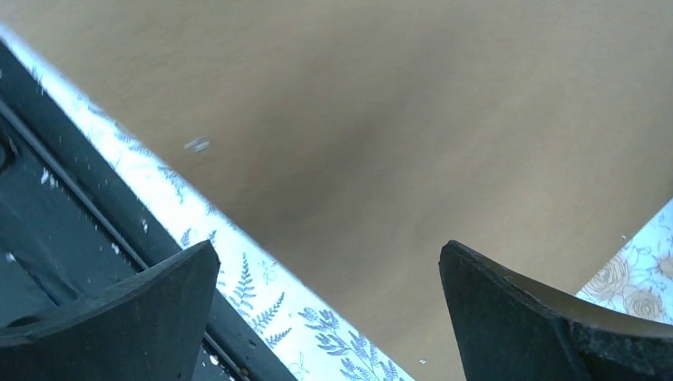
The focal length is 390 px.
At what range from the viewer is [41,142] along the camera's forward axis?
0.313m

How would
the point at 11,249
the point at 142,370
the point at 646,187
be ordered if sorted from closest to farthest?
the point at 142,370, the point at 11,249, the point at 646,187

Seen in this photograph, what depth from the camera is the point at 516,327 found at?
88 mm

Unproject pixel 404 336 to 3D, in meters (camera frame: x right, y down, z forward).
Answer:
(0.053, 0.113, 0.302)

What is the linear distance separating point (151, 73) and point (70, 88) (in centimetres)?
6.5

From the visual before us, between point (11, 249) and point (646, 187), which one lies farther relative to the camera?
point (646, 187)

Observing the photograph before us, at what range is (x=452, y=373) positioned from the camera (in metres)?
0.301

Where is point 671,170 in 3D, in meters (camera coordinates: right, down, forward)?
(0.273, -0.016, 0.321)

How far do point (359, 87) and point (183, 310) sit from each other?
0.243 m

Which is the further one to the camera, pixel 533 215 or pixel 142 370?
pixel 533 215

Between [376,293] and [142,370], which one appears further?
[376,293]

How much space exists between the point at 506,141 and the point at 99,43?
13.23 inches

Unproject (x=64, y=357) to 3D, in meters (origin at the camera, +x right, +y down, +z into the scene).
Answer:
(-0.045, 0.028, 0.063)

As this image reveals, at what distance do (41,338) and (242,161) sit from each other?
0.255 meters

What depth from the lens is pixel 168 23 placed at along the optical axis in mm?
315

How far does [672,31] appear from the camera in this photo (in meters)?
0.331

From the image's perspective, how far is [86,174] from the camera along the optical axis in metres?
0.306

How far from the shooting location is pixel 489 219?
1.024 feet

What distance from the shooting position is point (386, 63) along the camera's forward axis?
31.9cm

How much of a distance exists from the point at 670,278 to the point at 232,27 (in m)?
0.405

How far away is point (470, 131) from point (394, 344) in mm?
178

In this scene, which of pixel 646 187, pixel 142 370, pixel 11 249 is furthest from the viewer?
pixel 646 187

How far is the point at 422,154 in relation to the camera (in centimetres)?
31.4
